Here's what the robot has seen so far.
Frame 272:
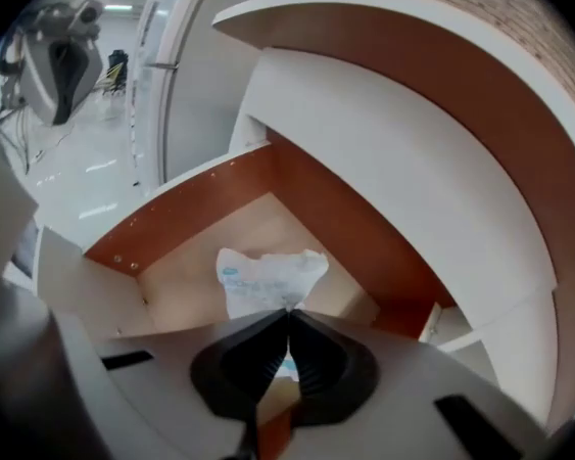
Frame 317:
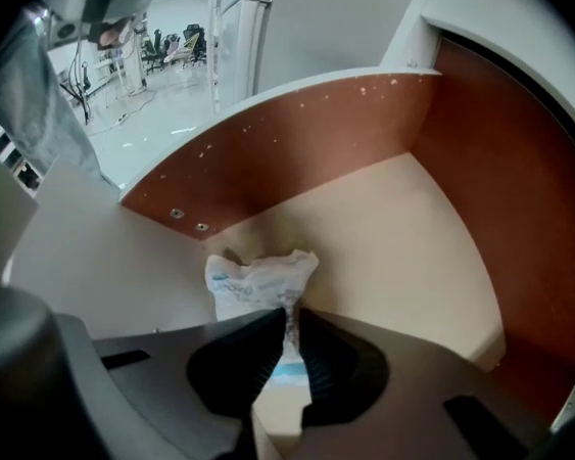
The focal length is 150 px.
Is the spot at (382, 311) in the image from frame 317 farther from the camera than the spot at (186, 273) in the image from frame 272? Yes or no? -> No
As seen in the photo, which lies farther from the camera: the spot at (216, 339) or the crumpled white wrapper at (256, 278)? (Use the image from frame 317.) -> The crumpled white wrapper at (256, 278)
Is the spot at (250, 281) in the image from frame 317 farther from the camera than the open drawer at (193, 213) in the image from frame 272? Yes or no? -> No
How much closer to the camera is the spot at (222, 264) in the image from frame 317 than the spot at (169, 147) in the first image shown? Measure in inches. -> 9.4 inches
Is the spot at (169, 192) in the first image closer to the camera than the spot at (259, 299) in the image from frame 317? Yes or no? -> No
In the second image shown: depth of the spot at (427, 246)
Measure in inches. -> 4.5 inches
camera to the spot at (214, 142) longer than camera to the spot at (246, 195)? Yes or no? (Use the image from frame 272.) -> Yes
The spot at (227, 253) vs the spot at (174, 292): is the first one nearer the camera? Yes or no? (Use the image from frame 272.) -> Yes
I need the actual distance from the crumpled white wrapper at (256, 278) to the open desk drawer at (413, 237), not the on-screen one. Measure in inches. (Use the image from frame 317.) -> 5.7 inches
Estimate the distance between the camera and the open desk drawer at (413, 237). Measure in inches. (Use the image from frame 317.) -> 4.7 inches
